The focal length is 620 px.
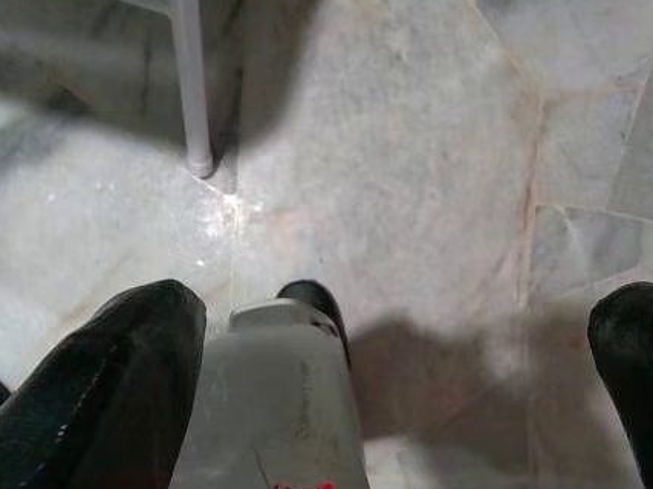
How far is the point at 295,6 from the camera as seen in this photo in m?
0.610

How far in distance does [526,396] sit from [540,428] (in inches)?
1.41

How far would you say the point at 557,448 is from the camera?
60.1 centimetres

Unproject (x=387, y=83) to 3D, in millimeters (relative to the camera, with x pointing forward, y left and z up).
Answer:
(607, -60, 157)

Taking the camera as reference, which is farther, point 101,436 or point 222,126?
point 222,126

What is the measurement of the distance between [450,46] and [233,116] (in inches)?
8.76

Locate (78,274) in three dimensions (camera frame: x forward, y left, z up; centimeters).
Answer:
(61.2, 23.8, -2.9)

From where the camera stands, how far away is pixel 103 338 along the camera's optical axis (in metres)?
0.074

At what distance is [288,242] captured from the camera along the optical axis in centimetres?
60.8

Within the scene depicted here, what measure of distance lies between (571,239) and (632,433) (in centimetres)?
55.2

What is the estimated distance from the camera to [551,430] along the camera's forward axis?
1.974 feet

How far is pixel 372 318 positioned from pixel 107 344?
0.541m

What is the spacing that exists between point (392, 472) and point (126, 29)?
50.3 cm

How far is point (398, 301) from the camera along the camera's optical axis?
0.605 metres

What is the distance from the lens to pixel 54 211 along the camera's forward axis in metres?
0.613

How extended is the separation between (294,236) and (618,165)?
1.082 ft

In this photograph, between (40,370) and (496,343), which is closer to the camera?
(40,370)

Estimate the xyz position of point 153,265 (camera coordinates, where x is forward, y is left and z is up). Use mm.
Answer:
(611, 167, -20)

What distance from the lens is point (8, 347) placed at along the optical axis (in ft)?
2.007

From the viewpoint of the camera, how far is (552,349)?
603 mm
